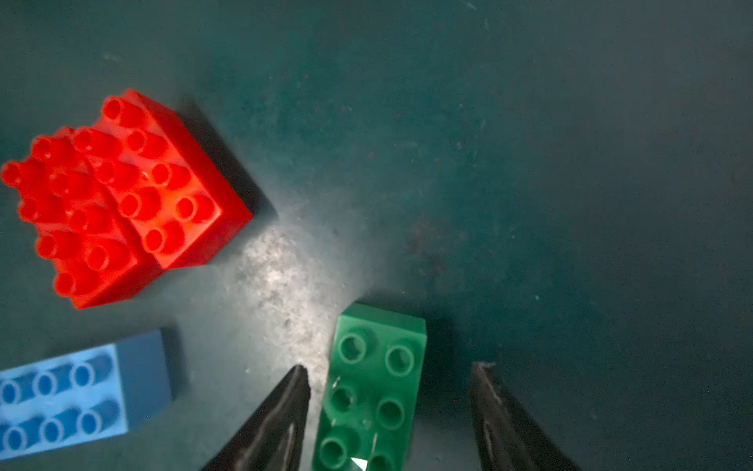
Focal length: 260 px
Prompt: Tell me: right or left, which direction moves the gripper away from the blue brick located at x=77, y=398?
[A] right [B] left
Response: [A]

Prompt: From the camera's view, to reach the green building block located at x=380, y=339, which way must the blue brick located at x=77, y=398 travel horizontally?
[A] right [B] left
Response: [A]

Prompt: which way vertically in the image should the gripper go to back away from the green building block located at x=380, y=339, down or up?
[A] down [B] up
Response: [A]

